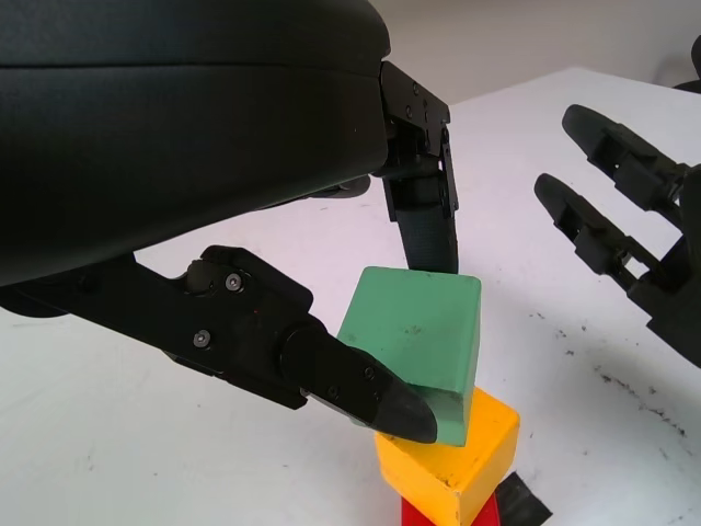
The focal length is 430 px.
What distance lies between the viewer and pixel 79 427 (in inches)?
12.18

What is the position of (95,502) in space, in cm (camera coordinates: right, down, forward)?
(-16.0, 15.3, 26.8)

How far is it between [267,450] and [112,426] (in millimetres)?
122

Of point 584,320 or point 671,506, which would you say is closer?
point 671,506

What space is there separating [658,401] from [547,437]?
0.077 metres

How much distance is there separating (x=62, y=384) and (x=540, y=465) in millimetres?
357

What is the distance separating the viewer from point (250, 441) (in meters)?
0.282

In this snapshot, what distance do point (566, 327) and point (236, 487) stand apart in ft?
0.849

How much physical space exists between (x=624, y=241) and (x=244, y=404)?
0.259 meters

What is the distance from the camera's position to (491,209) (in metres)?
0.439

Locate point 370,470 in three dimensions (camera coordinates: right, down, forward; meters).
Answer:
(0.013, 0.129, 0.260)

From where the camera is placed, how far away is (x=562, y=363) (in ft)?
0.998

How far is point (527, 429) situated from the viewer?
0.903ft

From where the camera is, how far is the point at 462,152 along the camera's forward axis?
536mm

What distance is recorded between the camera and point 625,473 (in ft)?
0.809

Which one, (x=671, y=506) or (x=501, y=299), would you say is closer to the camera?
(x=671, y=506)

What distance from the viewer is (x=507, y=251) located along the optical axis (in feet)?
1.286

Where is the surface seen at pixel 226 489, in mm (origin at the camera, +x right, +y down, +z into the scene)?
(-76, 142, 263)

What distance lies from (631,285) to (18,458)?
0.407m

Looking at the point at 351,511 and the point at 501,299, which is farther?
the point at 501,299

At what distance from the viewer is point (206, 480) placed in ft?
0.882
